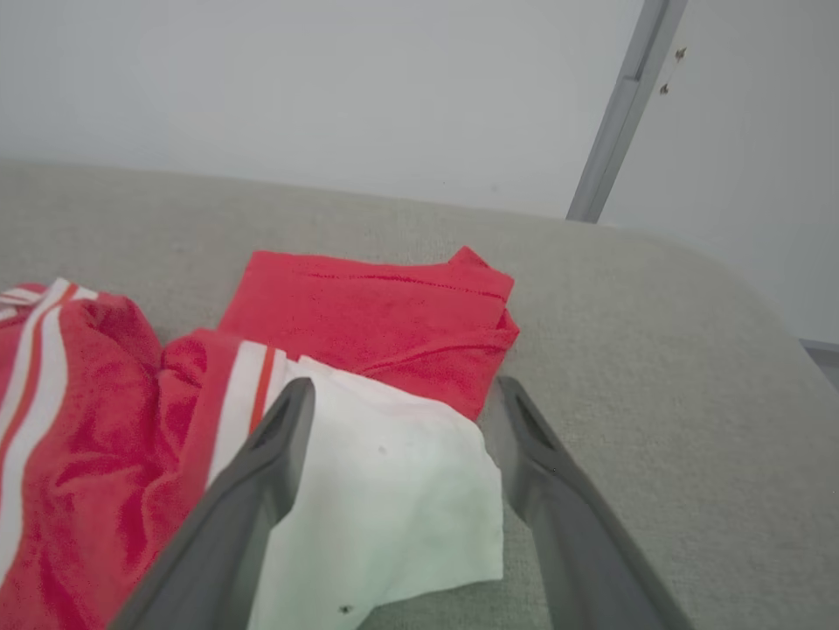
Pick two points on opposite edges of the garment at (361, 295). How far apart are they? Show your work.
Actual size ≈ 15.6 cm
Endpoints: (251, 257), (509, 347)
Size in pixels = √((509 − 251)² + (347 − 257)²) = 273 px
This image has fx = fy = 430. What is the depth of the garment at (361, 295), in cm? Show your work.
Distance from the camera = focal length × actual size / size in pixels = 430 × 15.6 / 273 = 24.6 cm
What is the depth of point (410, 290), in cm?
22.9
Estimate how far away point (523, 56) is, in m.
0.446
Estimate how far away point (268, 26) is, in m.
0.442
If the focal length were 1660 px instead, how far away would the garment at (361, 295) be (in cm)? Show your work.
Distance from the camera = focal length × actual size / size in pixels = 1660 × 15.6 / 273 = 94.9 cm
